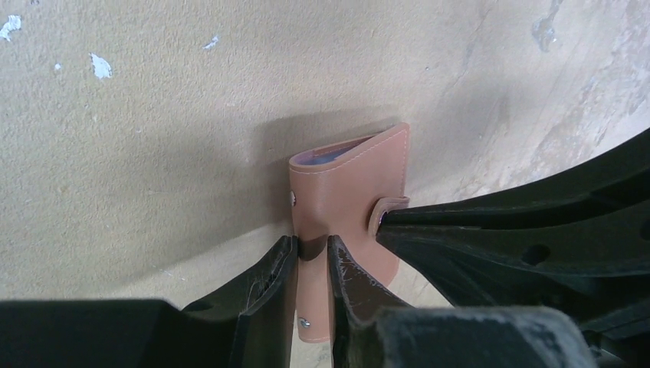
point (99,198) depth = 118 millimetres
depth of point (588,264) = 91 millimetres
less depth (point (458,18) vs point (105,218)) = Point (105,218)
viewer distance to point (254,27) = 126 millimetres
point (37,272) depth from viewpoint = 116 millimetres
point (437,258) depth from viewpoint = 150 millimetres
